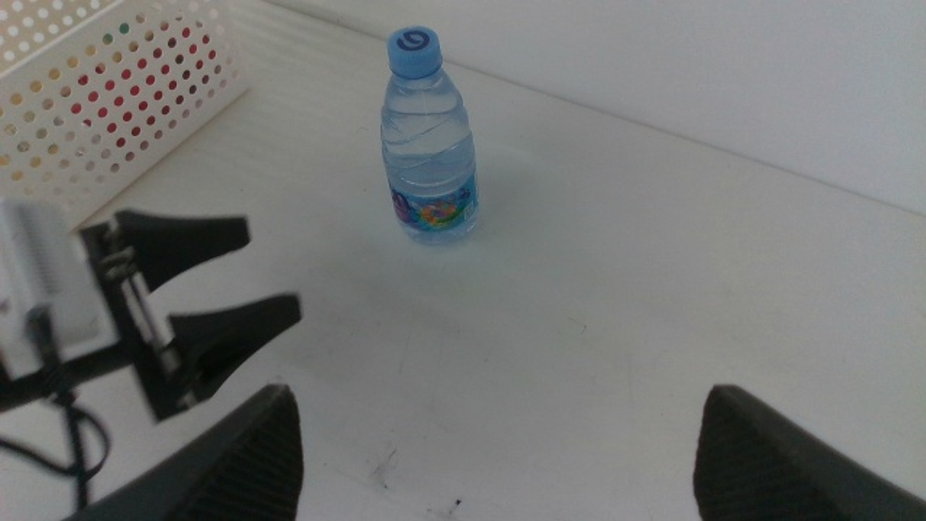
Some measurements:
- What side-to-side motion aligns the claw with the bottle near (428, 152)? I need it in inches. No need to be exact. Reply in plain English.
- To be in line with the bottle near (428, 152), the fingertips should slide 1 inch left.
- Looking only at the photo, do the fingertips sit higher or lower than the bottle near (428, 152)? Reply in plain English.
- In the photo, the fingertips appear lower than the bottle near (428, 152).
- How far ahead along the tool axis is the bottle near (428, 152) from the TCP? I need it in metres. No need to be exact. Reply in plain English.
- The remaining forward travel before the fingers are even with the bottle near (428, 152) is 0.33 metres.
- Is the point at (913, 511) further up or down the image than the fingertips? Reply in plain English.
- The point at (913, 511) is further down in the image.
